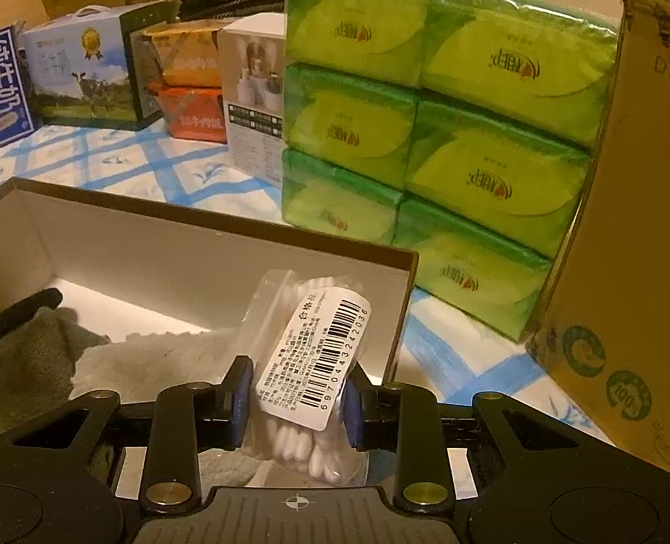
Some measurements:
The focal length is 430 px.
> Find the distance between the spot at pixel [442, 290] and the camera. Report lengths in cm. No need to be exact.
Around 36 centimetres
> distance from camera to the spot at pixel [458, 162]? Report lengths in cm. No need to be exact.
Around 30 centimetres
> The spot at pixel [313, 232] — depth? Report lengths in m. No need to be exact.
Around 0.24 metres
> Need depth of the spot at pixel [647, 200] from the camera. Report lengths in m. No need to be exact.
Around 0.20 metres
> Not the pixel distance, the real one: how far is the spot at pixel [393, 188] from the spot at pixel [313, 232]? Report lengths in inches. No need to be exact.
Around 5 inches
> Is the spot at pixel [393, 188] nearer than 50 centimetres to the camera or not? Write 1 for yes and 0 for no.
1
